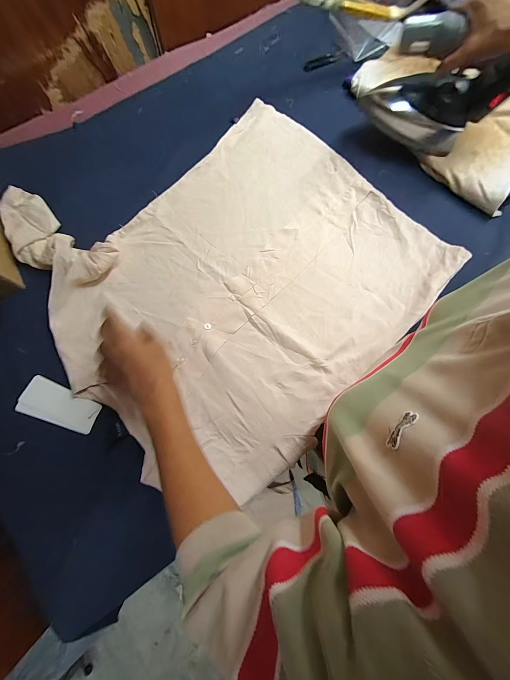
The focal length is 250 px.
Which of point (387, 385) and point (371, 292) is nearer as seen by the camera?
point (387, 385)

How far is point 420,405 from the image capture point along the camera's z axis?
190 mm

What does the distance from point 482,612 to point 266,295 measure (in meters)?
0.39

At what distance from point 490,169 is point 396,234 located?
0.697ft

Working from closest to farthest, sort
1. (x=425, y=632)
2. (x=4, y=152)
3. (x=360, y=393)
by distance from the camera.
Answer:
(x=425, y=632) → (x=360, y=393) → (x=4, y=152)

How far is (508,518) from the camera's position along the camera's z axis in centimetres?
9.9

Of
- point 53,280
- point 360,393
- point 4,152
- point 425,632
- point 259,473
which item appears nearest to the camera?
point 425,632

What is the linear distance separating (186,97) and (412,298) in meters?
0.62

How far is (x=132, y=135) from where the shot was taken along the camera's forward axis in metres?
0.56

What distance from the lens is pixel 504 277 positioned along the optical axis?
0.769 feet

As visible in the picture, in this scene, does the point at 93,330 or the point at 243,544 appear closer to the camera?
the point at 243,544

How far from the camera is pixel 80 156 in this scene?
534 mm

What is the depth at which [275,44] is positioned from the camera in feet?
1.82

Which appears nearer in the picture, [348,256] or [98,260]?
[98,260]

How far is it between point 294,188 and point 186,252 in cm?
24.2

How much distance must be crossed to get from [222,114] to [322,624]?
787 millimetres

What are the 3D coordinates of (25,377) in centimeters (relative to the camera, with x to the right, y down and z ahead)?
(-36.7, 6.1, 40.1)

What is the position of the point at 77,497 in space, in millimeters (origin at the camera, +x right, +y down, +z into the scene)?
(-259, 229, 366)

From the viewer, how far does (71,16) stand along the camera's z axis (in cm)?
43.7

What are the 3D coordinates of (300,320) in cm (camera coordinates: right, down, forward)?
(7.7, -3.3, 42.4)

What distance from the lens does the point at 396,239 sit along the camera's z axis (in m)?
0.46

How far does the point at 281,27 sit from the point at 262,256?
1.842ft

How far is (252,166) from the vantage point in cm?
49.3
